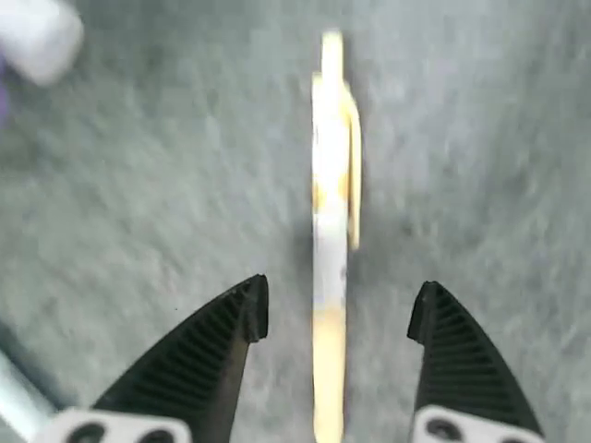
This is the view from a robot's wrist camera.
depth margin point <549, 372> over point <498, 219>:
21 millimeters
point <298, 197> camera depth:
132 millimeters
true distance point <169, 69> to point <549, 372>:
171 millimeters
